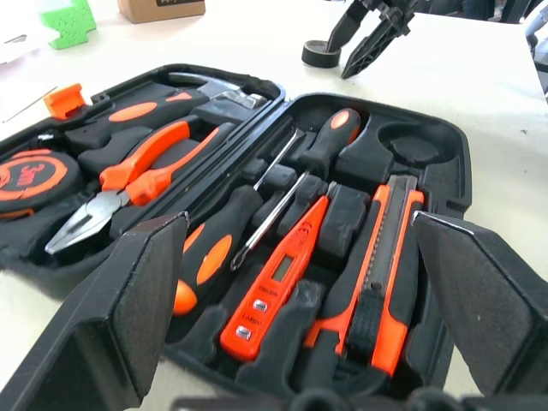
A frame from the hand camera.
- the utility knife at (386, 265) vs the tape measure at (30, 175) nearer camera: utility knife
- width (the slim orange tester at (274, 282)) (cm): 1.8
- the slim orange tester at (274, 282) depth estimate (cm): 16.2
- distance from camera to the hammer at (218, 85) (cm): 31.8
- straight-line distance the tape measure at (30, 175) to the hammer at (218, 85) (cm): 17.5
